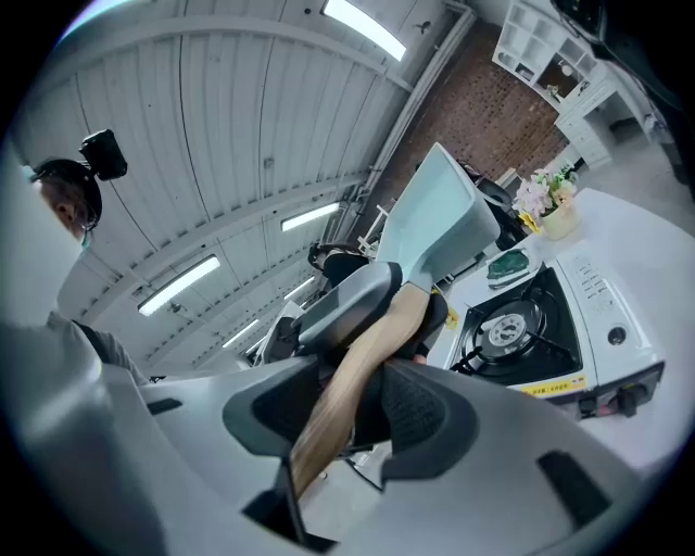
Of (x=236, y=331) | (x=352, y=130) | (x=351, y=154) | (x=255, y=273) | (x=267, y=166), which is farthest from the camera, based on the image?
(x=236, y=331)

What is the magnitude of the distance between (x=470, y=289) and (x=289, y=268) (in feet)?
13.752

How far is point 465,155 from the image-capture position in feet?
6.794

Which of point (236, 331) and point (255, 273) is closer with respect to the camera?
point (255, 273)

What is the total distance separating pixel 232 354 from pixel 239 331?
88.2 centimetres

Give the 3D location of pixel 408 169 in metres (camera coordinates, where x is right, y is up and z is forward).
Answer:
(1.180, 2.217, 2.890)

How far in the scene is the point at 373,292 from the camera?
0.334 ft

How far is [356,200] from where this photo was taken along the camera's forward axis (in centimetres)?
366.3

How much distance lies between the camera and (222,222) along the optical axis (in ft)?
5.805

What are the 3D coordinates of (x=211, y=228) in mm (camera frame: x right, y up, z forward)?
(-1793, 641, 1682)

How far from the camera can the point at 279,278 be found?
420.5cm

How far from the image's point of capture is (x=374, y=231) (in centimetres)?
369.0

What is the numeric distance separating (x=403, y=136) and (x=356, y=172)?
124.3 cm

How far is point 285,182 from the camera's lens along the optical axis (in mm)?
2218

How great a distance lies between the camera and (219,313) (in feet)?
9.654

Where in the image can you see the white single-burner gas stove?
(608, 337)

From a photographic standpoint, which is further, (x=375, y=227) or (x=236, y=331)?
(x=236, y=331)

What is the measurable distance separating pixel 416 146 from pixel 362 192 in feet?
5.022
